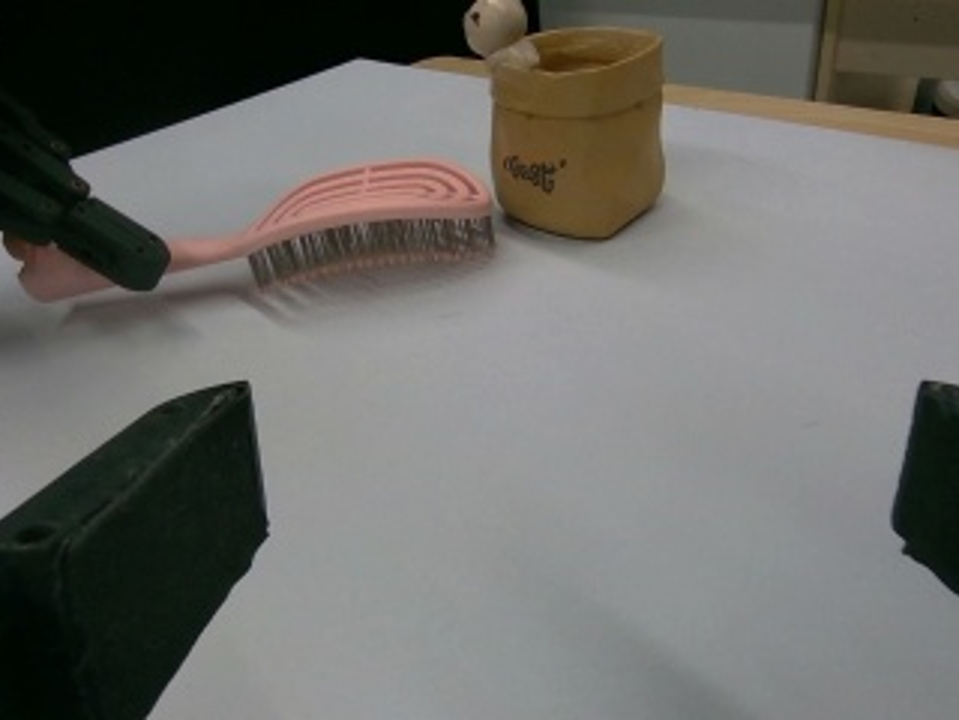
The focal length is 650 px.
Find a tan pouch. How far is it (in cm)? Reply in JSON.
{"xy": [576, 136], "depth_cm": 27.5}
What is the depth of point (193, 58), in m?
1.172
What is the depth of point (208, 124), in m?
0.560
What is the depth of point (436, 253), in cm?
31.6
